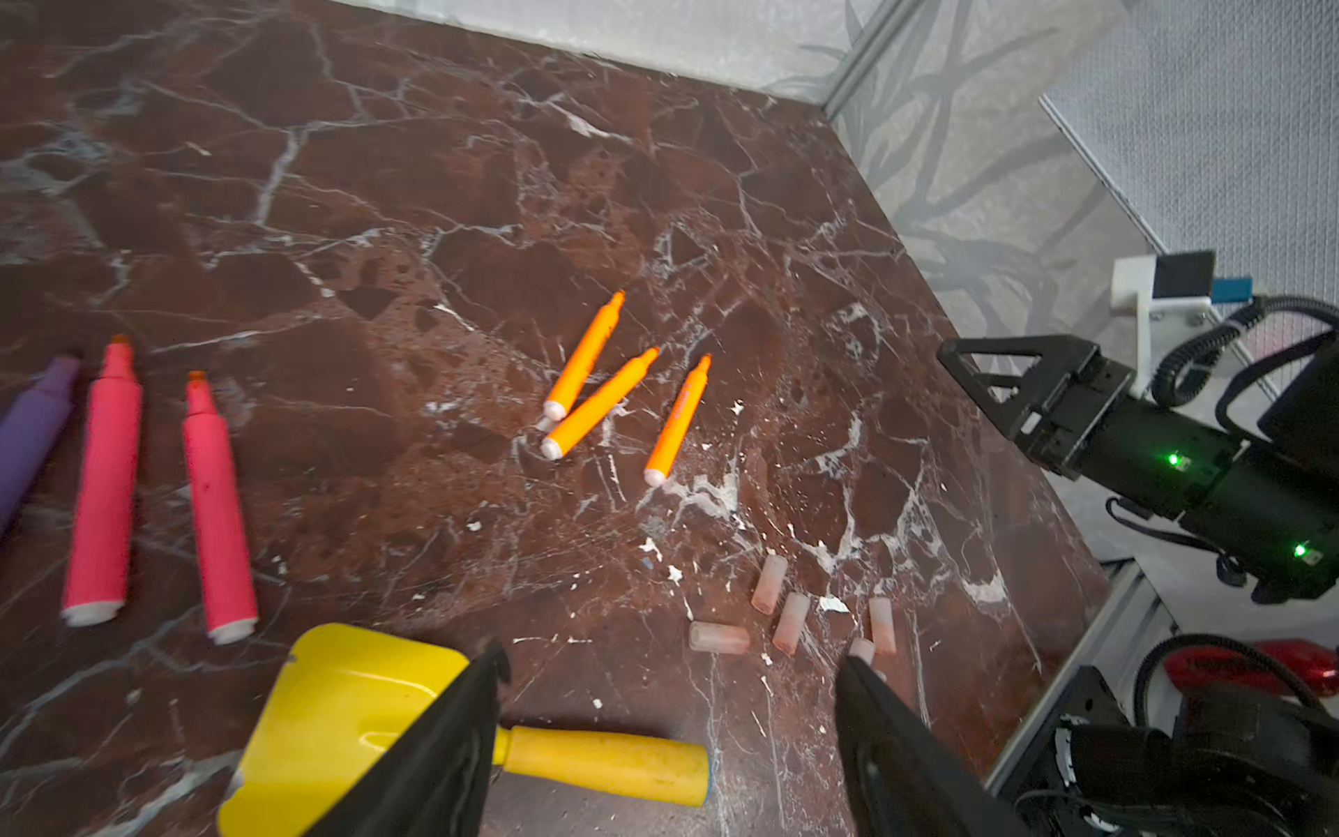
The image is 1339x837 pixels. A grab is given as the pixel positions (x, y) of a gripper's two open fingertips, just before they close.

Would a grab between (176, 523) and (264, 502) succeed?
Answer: Yes

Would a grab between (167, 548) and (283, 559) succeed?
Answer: Yes

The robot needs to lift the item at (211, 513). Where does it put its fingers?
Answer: [[165, 513], [271, 489]]

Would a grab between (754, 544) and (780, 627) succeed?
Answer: No

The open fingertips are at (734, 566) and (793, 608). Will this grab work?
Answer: No

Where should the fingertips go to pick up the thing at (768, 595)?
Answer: [[750, 628], [780, 545]]

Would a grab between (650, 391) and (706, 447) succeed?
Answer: Yes

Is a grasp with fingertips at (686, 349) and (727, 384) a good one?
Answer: No

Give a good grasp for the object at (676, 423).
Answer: [[658, 400], [699, 427]]

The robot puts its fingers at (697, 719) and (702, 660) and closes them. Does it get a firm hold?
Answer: No

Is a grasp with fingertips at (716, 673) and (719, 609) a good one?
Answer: Yes

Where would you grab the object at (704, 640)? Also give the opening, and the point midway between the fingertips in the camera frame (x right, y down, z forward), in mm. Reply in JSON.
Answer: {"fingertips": [[714, 607], [715, 672]], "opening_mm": 35, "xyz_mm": [30, 132, 297]}

